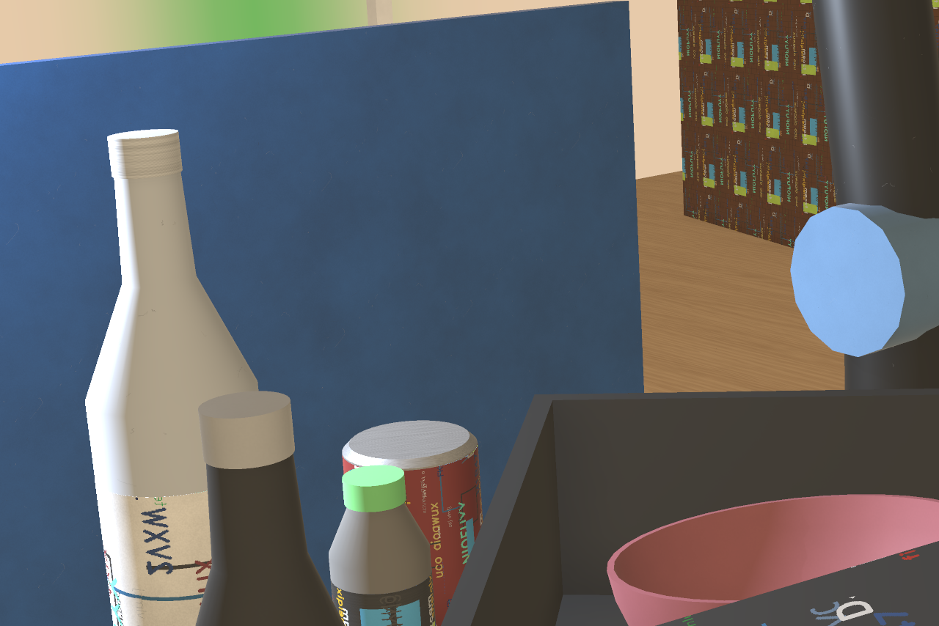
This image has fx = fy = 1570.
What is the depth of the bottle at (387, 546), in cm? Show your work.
Actual span ≈ 4.8 cm
Endpoints: (329, 551), (428, 543)
Apparent span = √((428 - 329)² + (551 - 543)²) = 99 px
Depth = focal length · actual span / apparent span = 1570 · 4.8 / 99 = 76.1 cm
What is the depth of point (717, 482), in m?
0.868
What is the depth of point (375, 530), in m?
0.742
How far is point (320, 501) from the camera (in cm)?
121.4
